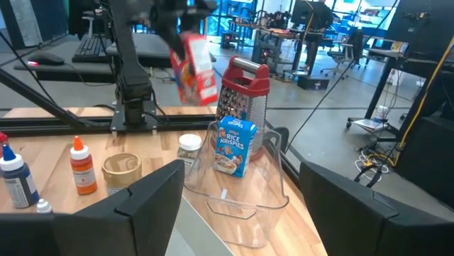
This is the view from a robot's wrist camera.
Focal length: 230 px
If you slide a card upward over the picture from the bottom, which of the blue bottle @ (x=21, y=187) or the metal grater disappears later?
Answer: the metal grater
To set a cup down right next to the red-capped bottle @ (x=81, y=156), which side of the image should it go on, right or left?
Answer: left
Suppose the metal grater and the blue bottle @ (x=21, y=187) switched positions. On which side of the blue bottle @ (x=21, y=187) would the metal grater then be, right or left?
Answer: left
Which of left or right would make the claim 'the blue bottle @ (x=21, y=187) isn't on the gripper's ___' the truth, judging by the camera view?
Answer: right
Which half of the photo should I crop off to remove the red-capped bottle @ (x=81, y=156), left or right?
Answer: left
